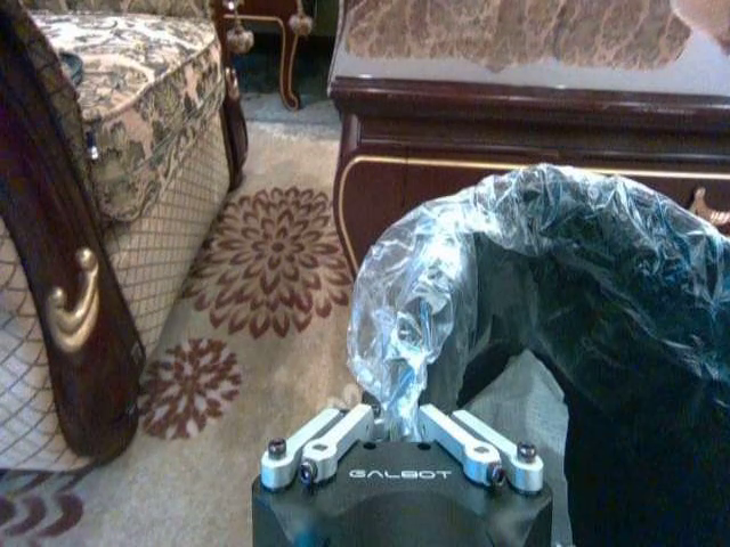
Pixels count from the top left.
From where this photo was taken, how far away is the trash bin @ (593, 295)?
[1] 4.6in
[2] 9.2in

2

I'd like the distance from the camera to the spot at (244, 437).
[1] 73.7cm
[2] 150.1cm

1

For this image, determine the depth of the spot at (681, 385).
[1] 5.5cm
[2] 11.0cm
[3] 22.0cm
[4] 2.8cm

3

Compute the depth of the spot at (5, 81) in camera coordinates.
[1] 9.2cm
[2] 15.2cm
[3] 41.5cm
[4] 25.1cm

3

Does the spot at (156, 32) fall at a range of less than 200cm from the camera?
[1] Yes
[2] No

1

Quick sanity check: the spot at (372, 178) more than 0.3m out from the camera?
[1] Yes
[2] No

1

